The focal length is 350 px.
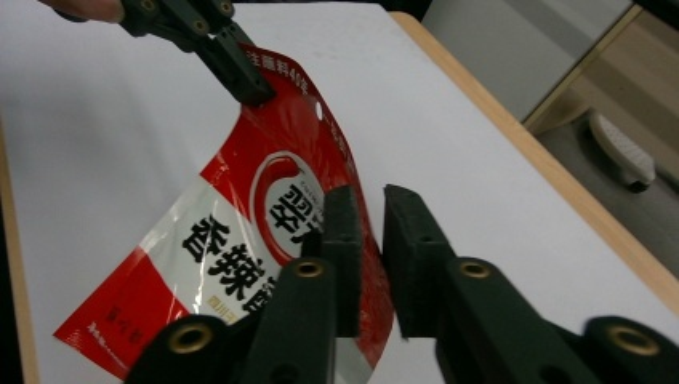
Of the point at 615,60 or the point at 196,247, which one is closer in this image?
the point at 196,247

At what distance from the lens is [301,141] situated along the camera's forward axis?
179 mm

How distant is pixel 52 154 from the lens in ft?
0.879

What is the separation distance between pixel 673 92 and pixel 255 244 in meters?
1.406

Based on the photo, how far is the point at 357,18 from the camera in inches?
21.09

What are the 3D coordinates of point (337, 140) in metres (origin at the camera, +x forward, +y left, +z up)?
(0.150, 0.001, 0.022)

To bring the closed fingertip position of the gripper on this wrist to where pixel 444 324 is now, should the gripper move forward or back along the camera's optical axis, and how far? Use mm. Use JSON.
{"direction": "back", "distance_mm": 40}

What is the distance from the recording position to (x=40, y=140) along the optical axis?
272 mm

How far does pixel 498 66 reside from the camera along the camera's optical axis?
4.738ft

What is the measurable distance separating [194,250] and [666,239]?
1872 mm

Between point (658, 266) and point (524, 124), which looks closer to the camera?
point (658, 266)

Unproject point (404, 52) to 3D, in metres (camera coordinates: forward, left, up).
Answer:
(0.514, -0.097, 0.207)

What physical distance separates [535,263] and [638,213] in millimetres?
1551

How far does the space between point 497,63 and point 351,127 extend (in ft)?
4.365

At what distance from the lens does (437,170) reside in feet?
1.249

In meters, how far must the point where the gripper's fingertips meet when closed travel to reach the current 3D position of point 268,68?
0.106

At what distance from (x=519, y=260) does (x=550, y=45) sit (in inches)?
49.53

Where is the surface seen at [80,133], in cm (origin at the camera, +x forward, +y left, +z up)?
(28.6, 21.4, 4.8)

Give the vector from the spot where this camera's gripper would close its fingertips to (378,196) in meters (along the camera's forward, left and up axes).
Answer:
(0.223, -0.030, 0.002)

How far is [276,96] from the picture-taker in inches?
7.23

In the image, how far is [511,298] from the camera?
61mm

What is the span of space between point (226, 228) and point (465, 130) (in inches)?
13.26

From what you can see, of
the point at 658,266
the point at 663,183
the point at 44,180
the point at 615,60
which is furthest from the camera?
the point at 663,183

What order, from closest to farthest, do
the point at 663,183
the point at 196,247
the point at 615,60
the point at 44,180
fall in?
the point at 196,247
the point at 44,180
the point at 615,60
the point at 663,183

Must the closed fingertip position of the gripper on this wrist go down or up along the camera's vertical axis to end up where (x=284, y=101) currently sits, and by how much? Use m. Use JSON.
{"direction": "up", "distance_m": 0.053}

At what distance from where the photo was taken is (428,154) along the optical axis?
39.2cm

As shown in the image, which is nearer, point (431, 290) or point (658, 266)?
point (431, 290)
